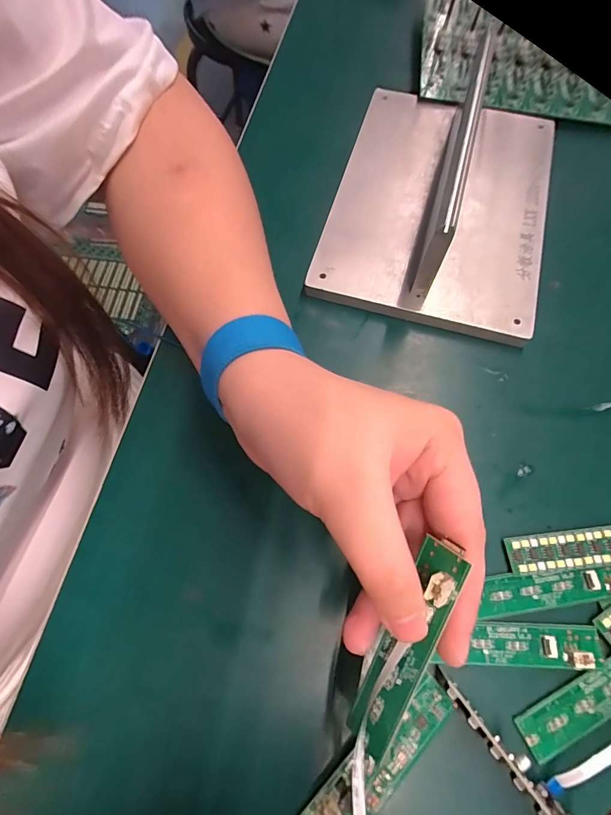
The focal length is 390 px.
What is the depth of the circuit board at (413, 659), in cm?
13.7
